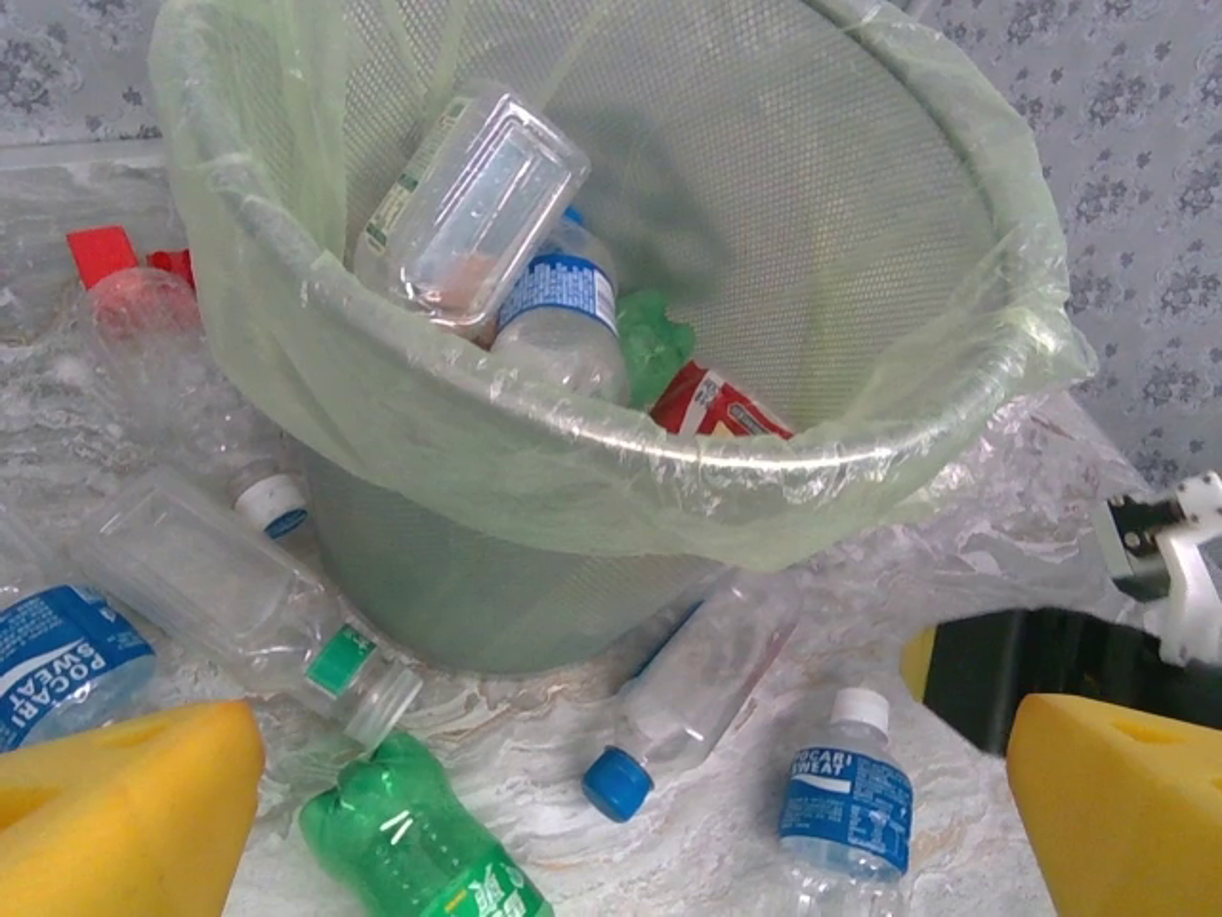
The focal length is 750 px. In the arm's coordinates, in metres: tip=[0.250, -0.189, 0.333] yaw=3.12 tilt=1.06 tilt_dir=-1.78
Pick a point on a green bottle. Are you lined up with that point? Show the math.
Green bottle: pixel (411, 849)
Going straight down, the gripper lands at: (433, 887)
Error right in the picture ≈ -0.010 m
Error up in the picture ≈ 0.014 m
Picture right, in the arm's axes = (cos(yaw), sin(yaw)) = (cos(3.12), sin(3.12)) = (-1.000, 0.022)
Picture up, in the arm's axes = (-sin(yaw), cos(yaw)) = (-0.022, -1.000)
Move = error right × picture right + error up × picture up = -0.010 × (-1.000, 0.022) + 0.014 × (-0.022, -1.000) = (0.010, -0.014) m
Goal = tip + move = (0.250, -0.189) + (0.010, -0.014) = (0.260, -0.203) m
Length of the move = √(0.010² + (-0.014)²) = 0.017 m
Lined up (within 0.02 m)? 0.017 < 0.02, so yes
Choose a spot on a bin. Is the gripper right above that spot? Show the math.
Bin: pixel (955, 172)
Going straight down, the gripper lands at: (433, 887)
Error right in the picture ≈ 0.138 m
Error up in the picture ≈ 0.219 m
Picture right, in the arm's axes = (cos(yaw), sin(yaw)) = (cos(3.12), sin(3.12)) = (-1.000, 0.022)
Picture up, in the arm's axes = (-sin(yaw), cos(yaw)) = (-0.022, -1.000)
Move = error right × picture right + error up × picture up = 0.138 × (-1.000, 0.022) + 0.219 × (-0.022, -1.000) = (-0.143, -0.216) m
Goal = tip + move = (0.250, -0.189) + (-0.143, -0.216) = (0.107, -0.405) m
Length of the move = √((-0.143)² + (-0.216)²) = 0.259 m
Lined up (within 0.02 m)? 0.259 ≥ 0.02, so no
